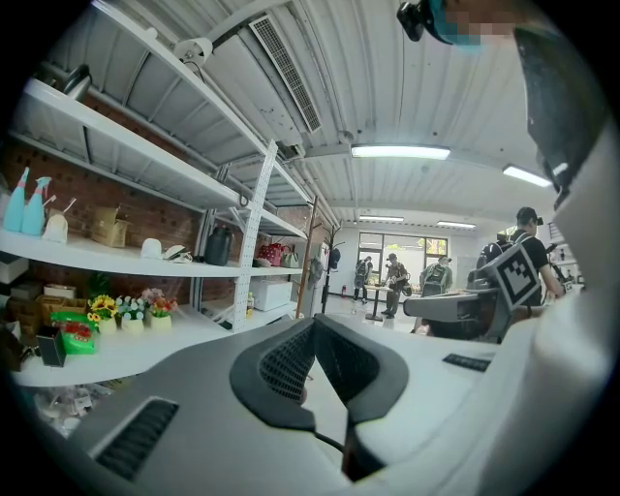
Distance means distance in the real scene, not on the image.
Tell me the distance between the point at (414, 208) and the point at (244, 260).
3.9 meters or so.

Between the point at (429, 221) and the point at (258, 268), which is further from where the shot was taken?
The farther one is the point at (429, 221).

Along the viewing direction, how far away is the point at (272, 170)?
About 1.2 meters.

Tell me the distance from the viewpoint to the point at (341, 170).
The depth is 2.6 meters.

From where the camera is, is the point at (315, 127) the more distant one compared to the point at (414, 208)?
no

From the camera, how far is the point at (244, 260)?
Roughly 0.9 meters.

